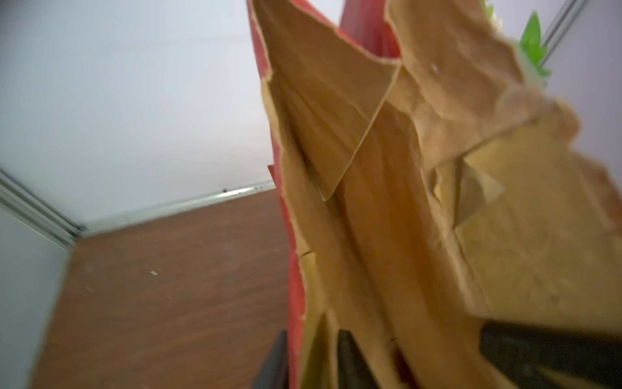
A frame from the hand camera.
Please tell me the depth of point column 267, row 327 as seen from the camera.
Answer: It's 35.7 centimeters away.
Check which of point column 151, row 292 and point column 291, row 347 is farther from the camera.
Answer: Probably point column 151, row 292.
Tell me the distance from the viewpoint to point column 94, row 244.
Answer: It's roughly 45.4 centimeters from the lens.
